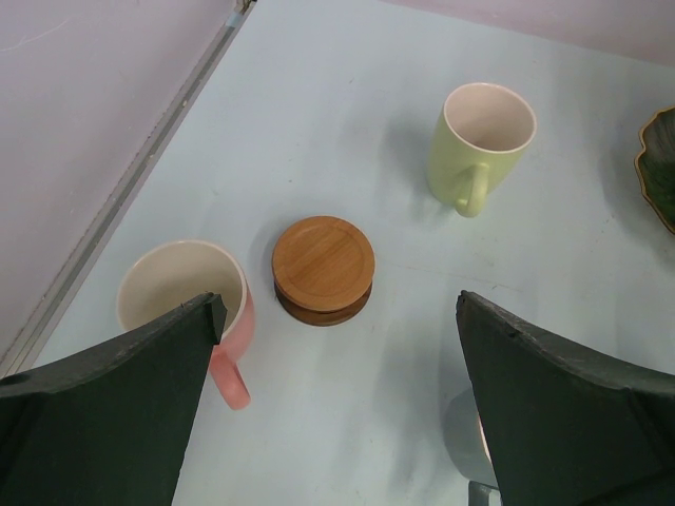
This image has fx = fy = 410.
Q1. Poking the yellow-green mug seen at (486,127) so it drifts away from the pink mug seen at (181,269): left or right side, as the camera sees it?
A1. left

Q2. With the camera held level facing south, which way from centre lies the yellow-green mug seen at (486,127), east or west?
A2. west

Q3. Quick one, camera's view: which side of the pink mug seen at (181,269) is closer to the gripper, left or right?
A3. right

